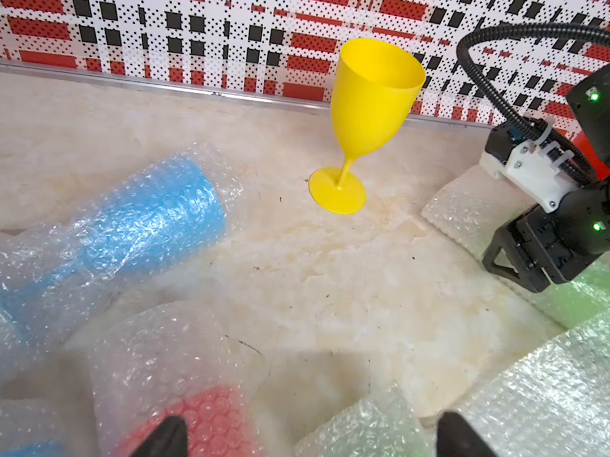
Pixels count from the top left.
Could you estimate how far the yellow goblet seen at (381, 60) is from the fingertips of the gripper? 36.6 centimetres
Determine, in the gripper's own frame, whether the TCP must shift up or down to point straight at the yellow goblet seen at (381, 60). up
